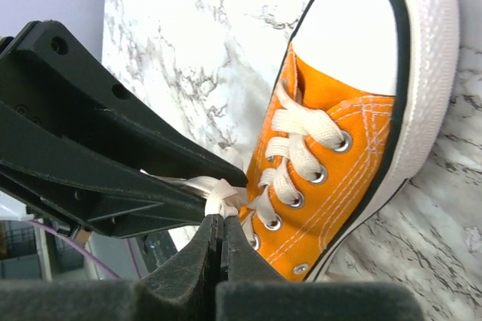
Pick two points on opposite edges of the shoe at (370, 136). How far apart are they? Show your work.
Actual span: about 7.6 cm
Edge pixels: (269, 104), (427, 154)
Span in pixels = sqrt((427 - 269)^2 + (154 - 104)^2) = 166 px
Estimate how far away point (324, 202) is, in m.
0.145
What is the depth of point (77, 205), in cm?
17.5
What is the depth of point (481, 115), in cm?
12.9
